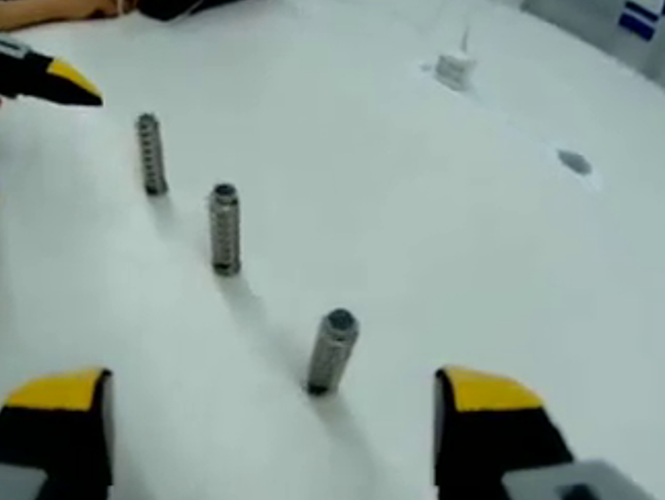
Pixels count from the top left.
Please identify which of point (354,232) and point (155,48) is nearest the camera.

Point (354,232).

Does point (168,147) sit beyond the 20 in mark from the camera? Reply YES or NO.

NO.

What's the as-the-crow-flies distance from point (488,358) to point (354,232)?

4.5 in.

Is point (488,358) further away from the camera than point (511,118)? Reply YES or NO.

NO.

